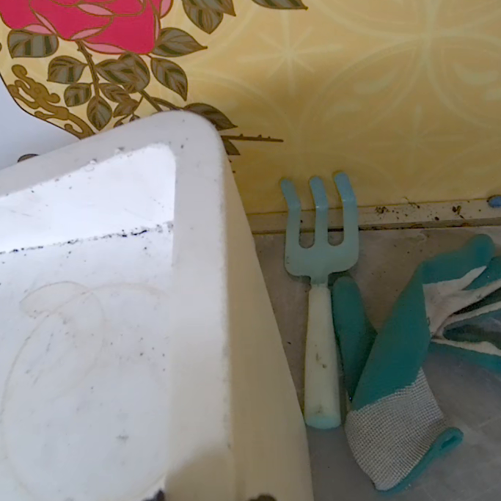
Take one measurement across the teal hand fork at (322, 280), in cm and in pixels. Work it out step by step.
Real span ≈ 19.8 cm
Opposite edges: (317, 177), (330, 428)
Apparent span = √((330 - 317)² + (428 - 177)²) = 251 px
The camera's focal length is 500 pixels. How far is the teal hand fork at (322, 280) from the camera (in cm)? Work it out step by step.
Depth = focal length × real span / apparent span = 500 × 19.8 / 251 = 39.4 cm
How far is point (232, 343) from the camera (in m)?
0.113
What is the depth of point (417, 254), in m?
0.410
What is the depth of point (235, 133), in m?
0.408
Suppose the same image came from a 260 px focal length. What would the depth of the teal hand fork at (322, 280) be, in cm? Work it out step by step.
Depth = focal length × real span / apparent span = 260 × 19.8 / 251 = 20.5 cm
